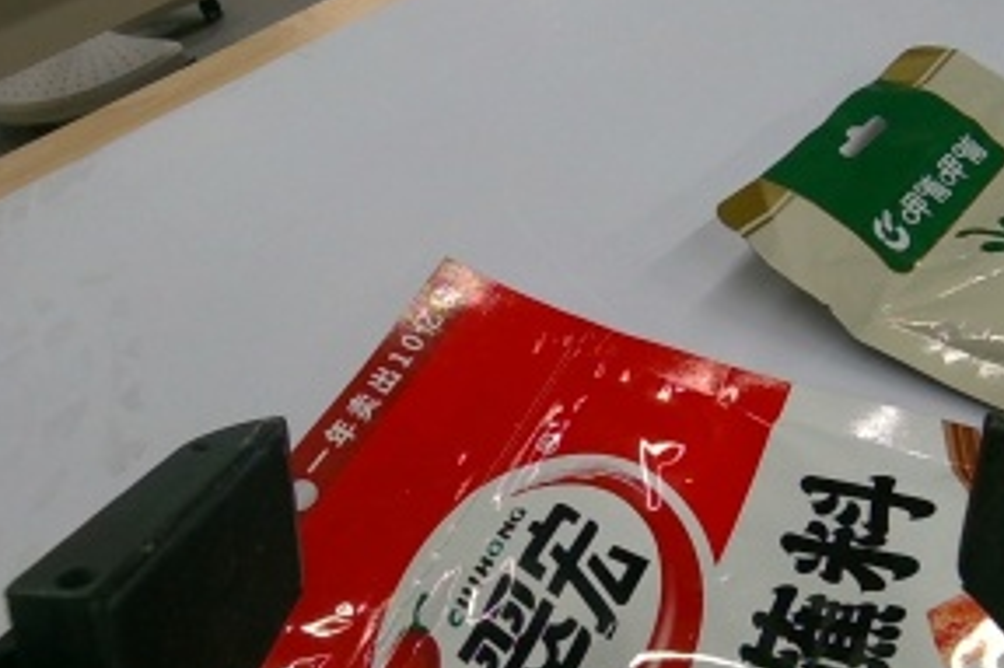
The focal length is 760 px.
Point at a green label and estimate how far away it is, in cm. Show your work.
Location: (897, 162)
Opposite edges: (829, 117), (958, 219)
Apparent size = √((958 - 829)² + (219 - 117)²) = 164 px
Physical size ≈ 4.8 cm
Depth = focal length × physical size / apparent size = 760 × 4.8 / 164 = 22.2 cm
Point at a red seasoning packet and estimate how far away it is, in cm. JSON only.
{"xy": [634, 624], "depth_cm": 15.4}
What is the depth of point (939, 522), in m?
0.151
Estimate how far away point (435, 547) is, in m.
0.171
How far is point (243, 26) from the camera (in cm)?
178.8
